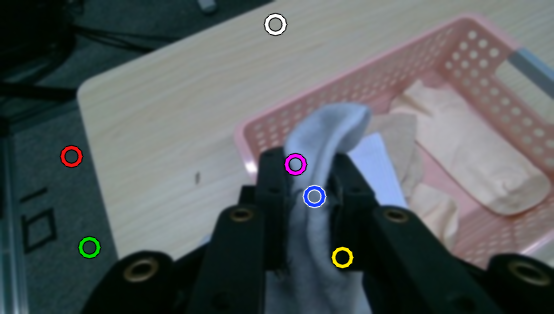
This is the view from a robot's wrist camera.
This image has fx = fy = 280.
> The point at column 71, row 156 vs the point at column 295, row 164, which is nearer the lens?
the point at column 295, row 164
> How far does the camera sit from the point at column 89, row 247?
986 mm
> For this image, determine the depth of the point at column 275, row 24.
430 mm
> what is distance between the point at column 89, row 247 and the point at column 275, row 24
1004 mm
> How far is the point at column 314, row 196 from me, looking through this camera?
88 mm
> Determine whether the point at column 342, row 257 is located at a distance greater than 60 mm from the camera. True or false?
true
